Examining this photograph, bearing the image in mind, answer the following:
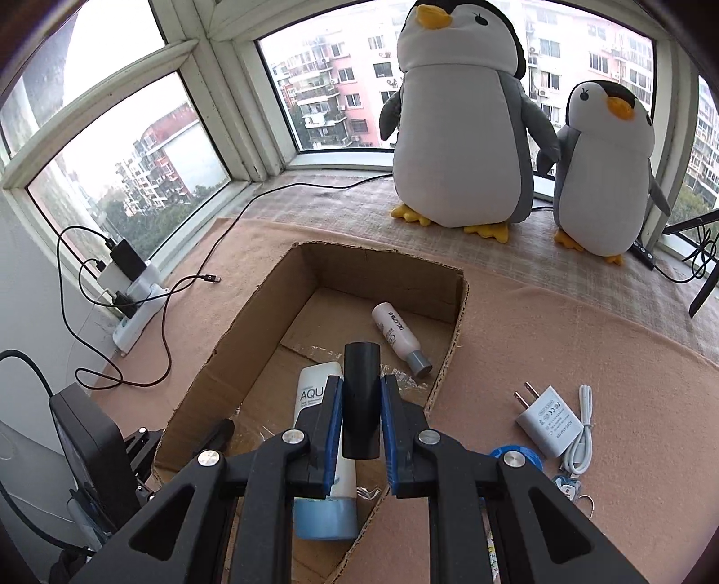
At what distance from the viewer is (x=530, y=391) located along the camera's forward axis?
0.594 feet

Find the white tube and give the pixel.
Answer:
(315, 400)

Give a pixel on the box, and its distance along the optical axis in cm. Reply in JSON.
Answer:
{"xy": [252, 315], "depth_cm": 23.3}

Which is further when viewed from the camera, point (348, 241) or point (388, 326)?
point (348, 241)

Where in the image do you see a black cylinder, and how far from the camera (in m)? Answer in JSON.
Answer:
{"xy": [361, 400], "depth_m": 0.111}

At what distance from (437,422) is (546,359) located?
0.112m

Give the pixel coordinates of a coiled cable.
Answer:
(586, 448)

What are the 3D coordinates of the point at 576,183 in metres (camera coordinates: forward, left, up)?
(0.207, -0.231, 0.138)

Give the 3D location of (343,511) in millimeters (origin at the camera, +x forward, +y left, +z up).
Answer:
(143, 11, -126)

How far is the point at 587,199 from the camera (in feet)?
0.674

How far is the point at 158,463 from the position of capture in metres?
0.160

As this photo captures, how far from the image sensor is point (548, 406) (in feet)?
0.528

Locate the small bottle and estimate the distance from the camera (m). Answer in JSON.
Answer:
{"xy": [398, 335], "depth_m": 0.219}

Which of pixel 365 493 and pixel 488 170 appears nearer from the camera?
pixel 365 493

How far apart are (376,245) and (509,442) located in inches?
9.97

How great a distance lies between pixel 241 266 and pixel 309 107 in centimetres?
33.9

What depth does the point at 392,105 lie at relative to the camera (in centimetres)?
26.8

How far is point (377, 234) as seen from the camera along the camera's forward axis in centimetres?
34.0

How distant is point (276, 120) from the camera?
17.41 inches

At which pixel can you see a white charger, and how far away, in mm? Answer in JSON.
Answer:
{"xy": [546, 416], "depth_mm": 158}

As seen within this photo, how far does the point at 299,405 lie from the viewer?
0.203 m

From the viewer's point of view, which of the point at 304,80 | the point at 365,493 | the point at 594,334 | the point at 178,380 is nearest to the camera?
the point at 365,493
